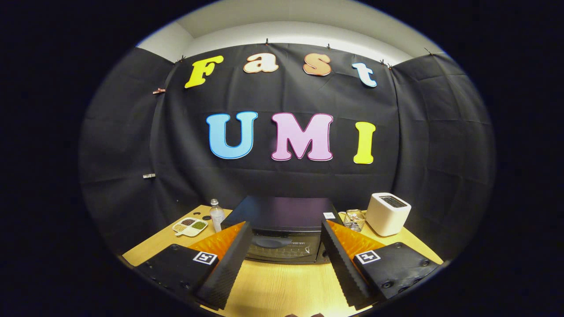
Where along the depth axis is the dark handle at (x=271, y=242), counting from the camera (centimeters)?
About 28.8 centimetres
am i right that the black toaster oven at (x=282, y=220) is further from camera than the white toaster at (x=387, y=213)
No
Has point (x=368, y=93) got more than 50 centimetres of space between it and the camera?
Yes
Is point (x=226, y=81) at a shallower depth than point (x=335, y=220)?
No
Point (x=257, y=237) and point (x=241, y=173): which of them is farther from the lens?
Point (x=241, y=173)
